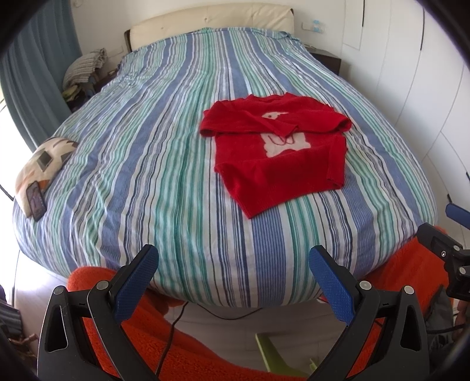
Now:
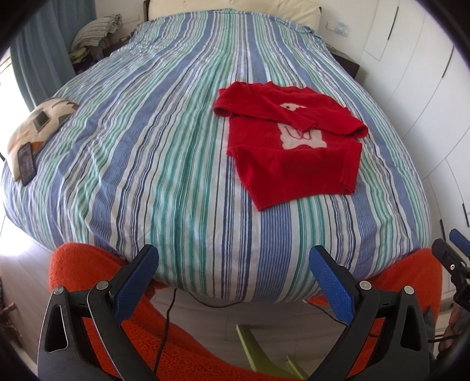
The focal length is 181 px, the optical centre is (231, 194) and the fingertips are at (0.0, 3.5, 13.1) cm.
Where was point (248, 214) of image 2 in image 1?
[239, 224]
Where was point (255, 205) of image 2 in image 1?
[245, 214]
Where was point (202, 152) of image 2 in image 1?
[193, 173]
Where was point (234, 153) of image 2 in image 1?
[220, 169]
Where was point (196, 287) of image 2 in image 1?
[202, 296]
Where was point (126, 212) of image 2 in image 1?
[131, 235]
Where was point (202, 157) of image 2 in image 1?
[193, 177]
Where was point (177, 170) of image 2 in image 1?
[172, 192]
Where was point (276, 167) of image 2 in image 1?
[260, 176]
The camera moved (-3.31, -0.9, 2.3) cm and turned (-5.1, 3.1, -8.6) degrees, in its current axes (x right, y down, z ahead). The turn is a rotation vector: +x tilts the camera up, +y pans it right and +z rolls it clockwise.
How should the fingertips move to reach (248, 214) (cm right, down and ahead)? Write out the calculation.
In image 1: (239, 224)
Lens distortion: small
Without the rotation = (239, 224) rotated by (5.1, -3.1, 8.6) degrees = (226, 208)
Parallax in x = 226 - 248 = -22 px
Pixels from centre = 226 - 231 = -5 px
Depth = (focal length · move right - pixels from centre · move ahead) / parallax = (181 · (-3.31) - (-5) · 2.3) / (-22) = (-599.11 - (-11.5)) / (-22) = -587.61 / (-22) = 26.7 cm
Right of the camera = (x - centre x) · depth / focal length = (248 - 231) · 26.7 / 181 = 2.5 cm
Down from the camera = (y - centre y) · depth / focal length = (214 - 194) · 26.7 / 181 = 3.0 cm
Offset = (right, down, depth) - fingertips = (2.5, 3.0, 26.7) - (0.0, 3.5, 13.1) = (2.5, -0.5, 13.6) cm
Would the fingertips close on that exact spot? no
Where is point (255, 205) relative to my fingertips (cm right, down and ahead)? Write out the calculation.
In image 1: (245, 214)
Lens distortion: small
Without the rotation = (245, 214) rotated by (5.1, -3.1, 8.6) degrees = (233, 199)
Parallax in x = 233 - 255 = -22 px
Pixels from centre = 233 - 231 = 2 px
Depth = (focal length · move right - pixels from centre · move ahead) / parallax = (181 · (-3.31) - 2 · 2.3) / (-22) = (-599.11 - 4.6) / (-22) = -603.71 / (-22) = 27.4 cm
Right of the camera = (x - centre x) · depth / focal length = (255 - 231) · 27.4 / 181 = 3.6 cm
Down from the camera = (y - centre y) · depth / focal length = (205 - 194) · 27.4 / 181 = 1.7 cm
Offset = (right, down, depth) - fingertips = (3.6, 1.7, 27.4) - (0.0, 3.5, 13.1) = (3.6, -1.8, 14.3) cm
Would the fingertips close on that exact spot? no
